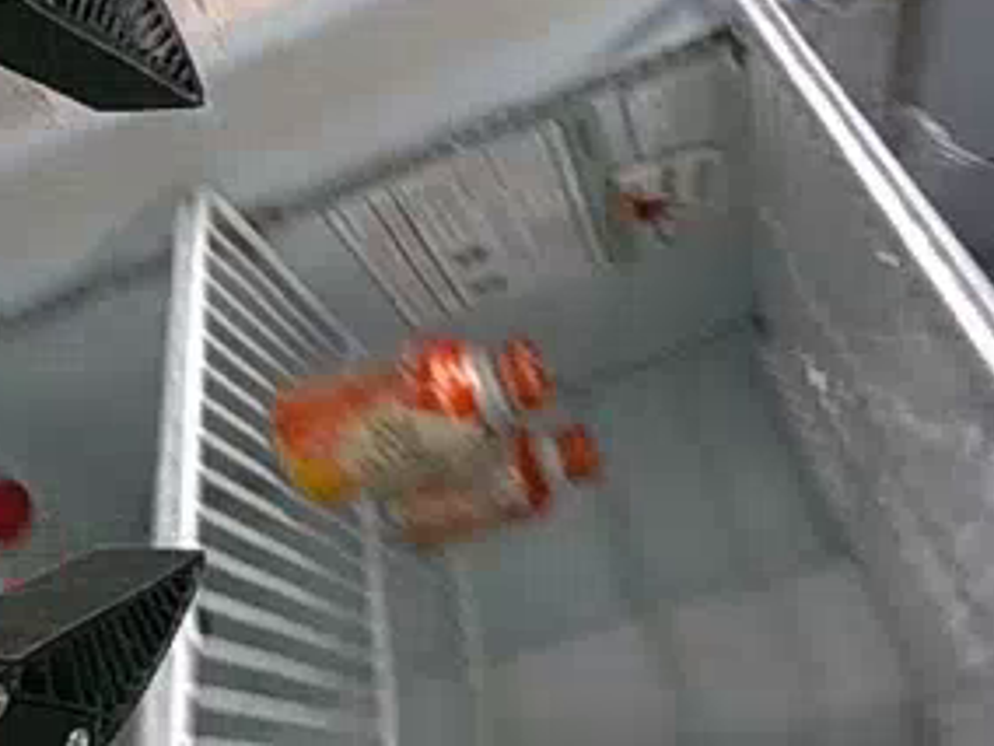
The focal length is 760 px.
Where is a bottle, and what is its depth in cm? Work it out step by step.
Pixel: (379, 429)
Edge pixels: (285, 460), (547, 373)
Apparent size = sqrt((547 - 285)^2 + (460 - 373)^2) = 276 px
Real size ≈ 13.0 cm
Distance from the camera = focal length * real size / apparent size = 760 * 13.0 / 276 = 35.8 cm
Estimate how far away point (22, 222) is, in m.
0.402
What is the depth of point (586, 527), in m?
0.593
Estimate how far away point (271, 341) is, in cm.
40.9
